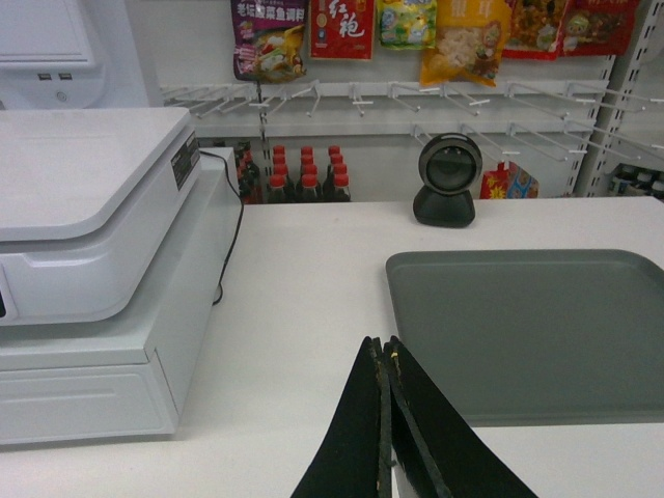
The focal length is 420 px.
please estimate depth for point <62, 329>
Approximately 28.7 cm.

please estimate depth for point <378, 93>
Approximately 102.8 cm.

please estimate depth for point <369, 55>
Approximately 95.9 cm.

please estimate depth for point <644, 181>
Approximately 108.1 cm.

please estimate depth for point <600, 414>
Approximately 36.2 cm.

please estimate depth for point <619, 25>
Approximately 94.8 cm.

